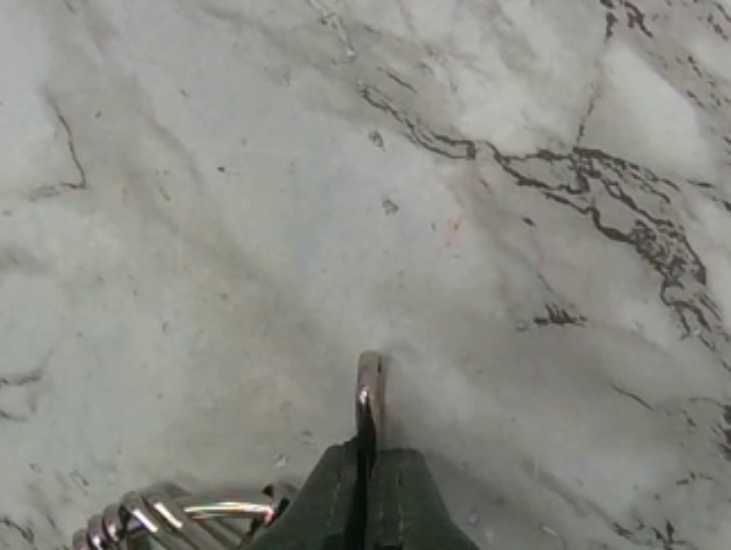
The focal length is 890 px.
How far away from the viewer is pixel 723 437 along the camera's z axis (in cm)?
14.0

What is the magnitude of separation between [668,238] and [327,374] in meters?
0.060

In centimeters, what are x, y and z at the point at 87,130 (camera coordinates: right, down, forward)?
(-4.7, -2.4, 15.5)

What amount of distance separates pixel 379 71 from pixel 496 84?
1.9cm

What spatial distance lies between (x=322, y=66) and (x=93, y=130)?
4.1cm

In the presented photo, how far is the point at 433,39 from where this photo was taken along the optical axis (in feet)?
0.469

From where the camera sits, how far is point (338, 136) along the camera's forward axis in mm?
147

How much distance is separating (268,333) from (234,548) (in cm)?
3.9

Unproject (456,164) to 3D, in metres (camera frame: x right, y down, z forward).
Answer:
(0.015, -0.018, 0.144)

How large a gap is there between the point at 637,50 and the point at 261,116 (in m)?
0.060

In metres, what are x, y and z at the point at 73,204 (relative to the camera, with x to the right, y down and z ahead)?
(-0.050, -0.012, 0.157)

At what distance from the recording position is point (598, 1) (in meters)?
0.138

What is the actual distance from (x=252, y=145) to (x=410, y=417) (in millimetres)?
52

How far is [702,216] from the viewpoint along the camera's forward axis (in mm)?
137

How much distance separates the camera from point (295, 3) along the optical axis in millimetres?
146

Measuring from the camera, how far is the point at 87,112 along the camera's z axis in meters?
0.155

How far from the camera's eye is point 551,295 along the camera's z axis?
14.3 cm

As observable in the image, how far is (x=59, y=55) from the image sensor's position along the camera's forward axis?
0.155m
